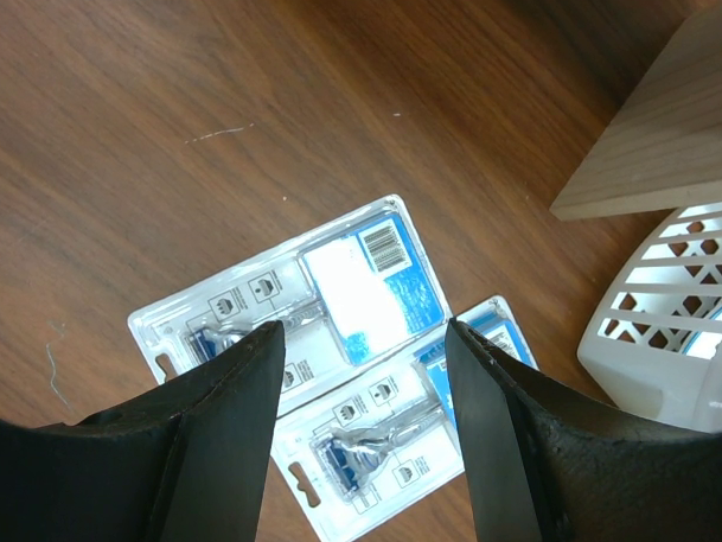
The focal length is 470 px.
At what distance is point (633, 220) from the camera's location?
0.360 meters

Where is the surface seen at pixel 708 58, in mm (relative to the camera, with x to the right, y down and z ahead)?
(221, -135, 291)

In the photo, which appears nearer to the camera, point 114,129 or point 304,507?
point 114,129

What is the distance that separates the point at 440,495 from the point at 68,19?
0.403 metres

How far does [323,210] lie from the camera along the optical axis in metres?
0.318

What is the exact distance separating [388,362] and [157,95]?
0.232m

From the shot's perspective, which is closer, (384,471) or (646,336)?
(646,336)

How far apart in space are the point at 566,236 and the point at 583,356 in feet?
0.295

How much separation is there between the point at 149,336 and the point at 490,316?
23.1 cm

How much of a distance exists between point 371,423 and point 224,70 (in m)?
0.258

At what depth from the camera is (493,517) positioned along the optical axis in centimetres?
9.6

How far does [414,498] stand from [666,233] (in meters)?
0.262

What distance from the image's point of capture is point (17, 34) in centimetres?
28.3

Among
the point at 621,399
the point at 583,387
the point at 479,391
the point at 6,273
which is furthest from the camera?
the point at 583,387

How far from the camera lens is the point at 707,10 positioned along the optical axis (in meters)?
0.338

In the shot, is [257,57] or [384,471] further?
[384,471]

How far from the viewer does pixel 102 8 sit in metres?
0.291

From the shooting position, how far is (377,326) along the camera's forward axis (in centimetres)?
30.4

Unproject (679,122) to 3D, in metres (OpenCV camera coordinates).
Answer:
(0.189, -0.088, 0.271)

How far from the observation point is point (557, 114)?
0.347m

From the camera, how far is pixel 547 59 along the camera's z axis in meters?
0.345

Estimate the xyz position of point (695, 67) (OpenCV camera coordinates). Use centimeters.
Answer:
(21.8, -13.3, 29.8)

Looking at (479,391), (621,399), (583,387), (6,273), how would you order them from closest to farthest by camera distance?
(479,391) → (6,273) → (621,399) → (583,387)
